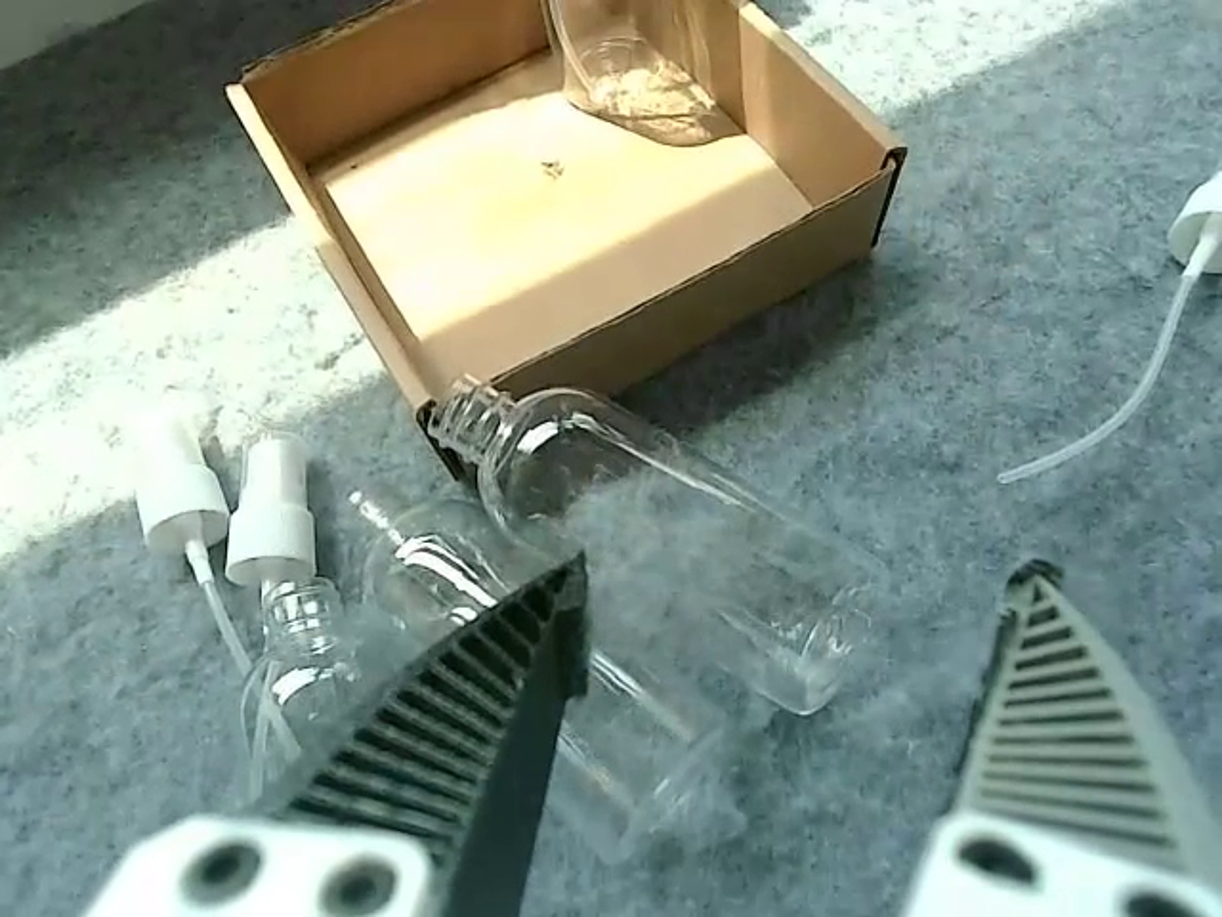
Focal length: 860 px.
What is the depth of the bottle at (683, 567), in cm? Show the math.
Real span ~ 12.1 cm
Endpoints: (432, 417), (847, 665)
Span in the image = sqrt((847 - 432)**2 + (665 - 417)**2) = 483 px
Depth = focal length * real span / span in the image = 860 * 12.1 / 483 = 21.5 cm
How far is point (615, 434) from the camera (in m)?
0.206
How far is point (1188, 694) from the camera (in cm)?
20.6
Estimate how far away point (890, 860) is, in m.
0.198
